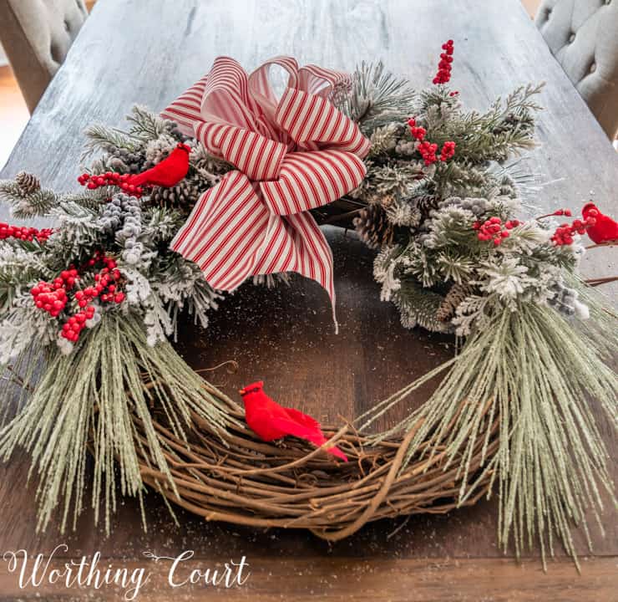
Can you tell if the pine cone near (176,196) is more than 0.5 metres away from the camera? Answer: yes
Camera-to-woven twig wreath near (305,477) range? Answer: around 1.11 metres
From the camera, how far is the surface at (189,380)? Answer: around 1.17 metres
